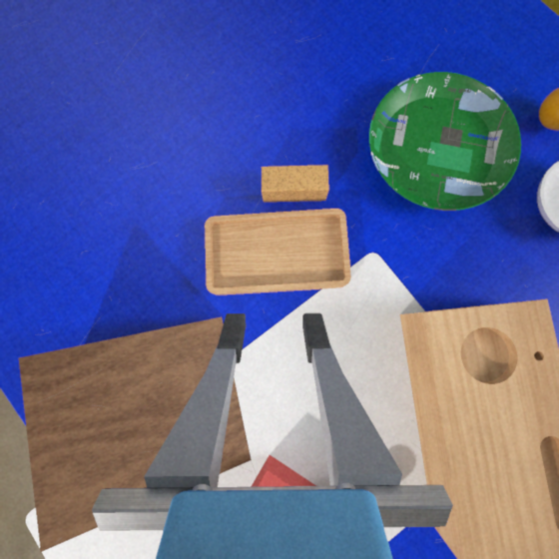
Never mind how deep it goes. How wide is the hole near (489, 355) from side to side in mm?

around 46 mm

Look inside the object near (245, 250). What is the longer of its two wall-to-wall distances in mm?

around 133 mm

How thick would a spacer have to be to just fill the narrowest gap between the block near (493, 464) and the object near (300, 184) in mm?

around 142 mm

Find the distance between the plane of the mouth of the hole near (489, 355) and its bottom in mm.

around 10 mm

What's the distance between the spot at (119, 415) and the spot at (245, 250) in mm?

around 187 mm

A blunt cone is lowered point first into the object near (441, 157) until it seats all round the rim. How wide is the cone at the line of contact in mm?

around 151 mm

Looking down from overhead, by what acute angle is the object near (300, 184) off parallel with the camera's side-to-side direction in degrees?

around 1 degree

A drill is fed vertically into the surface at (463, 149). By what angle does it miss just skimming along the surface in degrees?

around 90 degrees

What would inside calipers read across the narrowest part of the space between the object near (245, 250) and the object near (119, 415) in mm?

around 23 mm

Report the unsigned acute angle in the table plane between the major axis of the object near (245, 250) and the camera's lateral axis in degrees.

around 3 degrees

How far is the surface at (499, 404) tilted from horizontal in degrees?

around 0 degrees

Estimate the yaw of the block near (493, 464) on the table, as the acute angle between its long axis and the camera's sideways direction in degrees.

around 84 degrees

